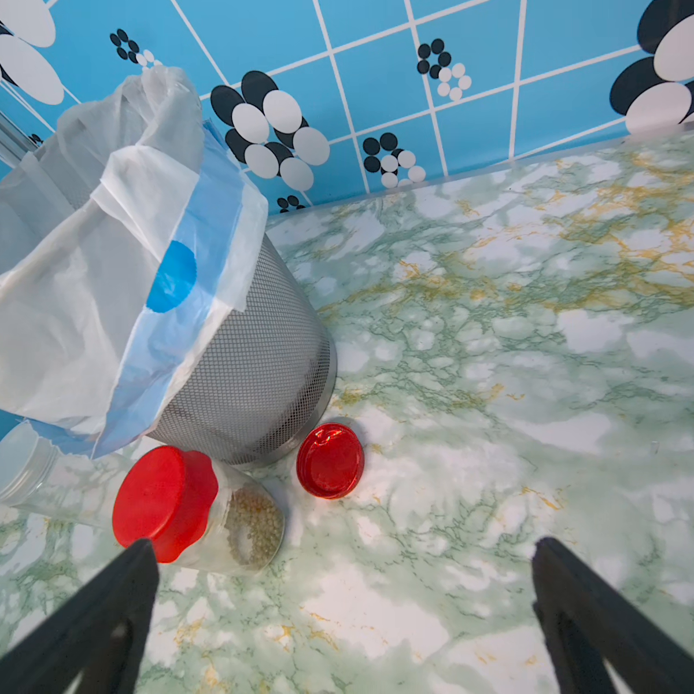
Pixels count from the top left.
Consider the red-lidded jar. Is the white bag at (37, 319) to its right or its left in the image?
Left.
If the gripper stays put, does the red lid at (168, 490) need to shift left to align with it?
No.
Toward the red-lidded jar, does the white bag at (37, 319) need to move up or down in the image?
Down.
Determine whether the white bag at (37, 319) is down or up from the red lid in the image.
Up.
